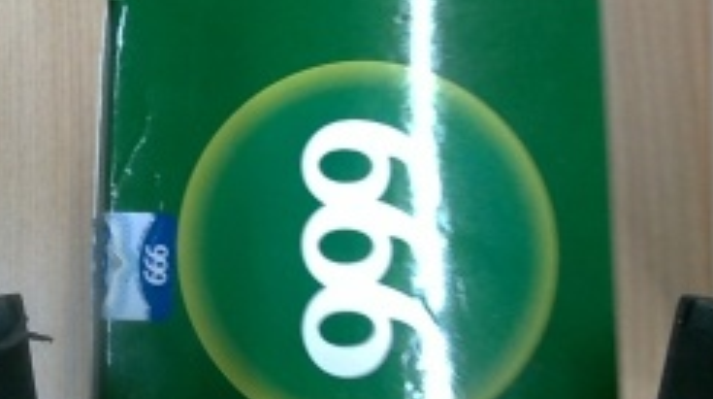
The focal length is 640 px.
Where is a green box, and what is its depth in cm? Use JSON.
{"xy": [356, 359], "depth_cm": 8.7}
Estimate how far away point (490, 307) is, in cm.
8.9
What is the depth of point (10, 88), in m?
0.162
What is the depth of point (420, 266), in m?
0.088
